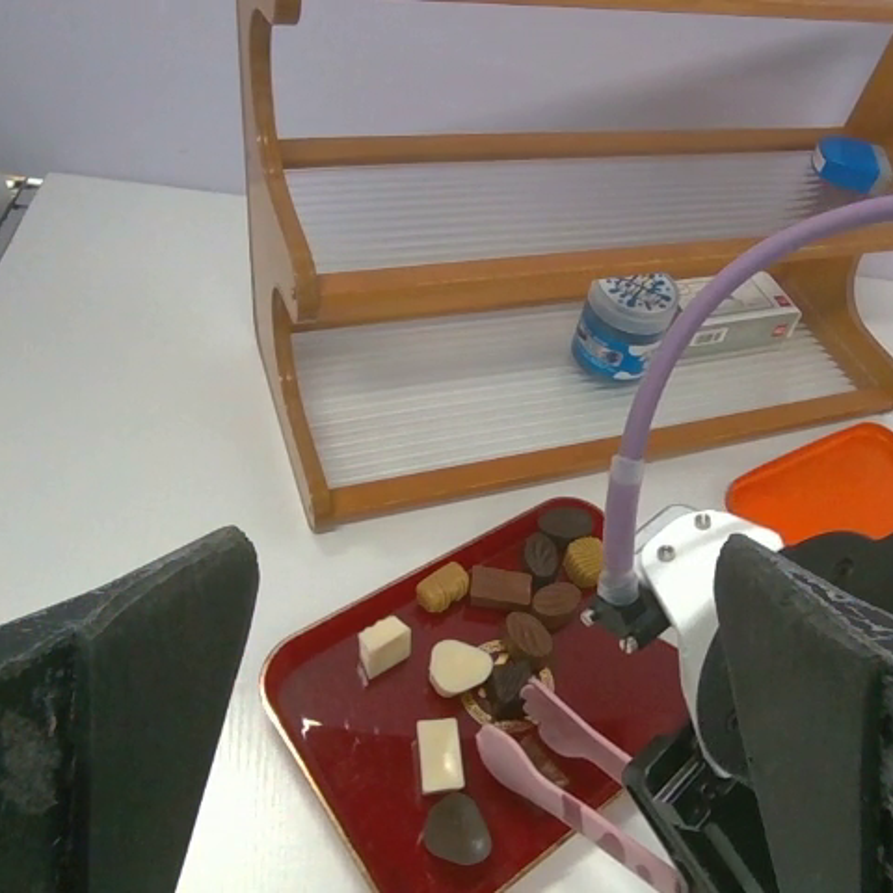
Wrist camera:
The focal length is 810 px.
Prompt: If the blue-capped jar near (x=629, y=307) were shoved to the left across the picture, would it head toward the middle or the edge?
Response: The middle

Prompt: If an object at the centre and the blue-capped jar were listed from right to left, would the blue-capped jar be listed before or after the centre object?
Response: Before

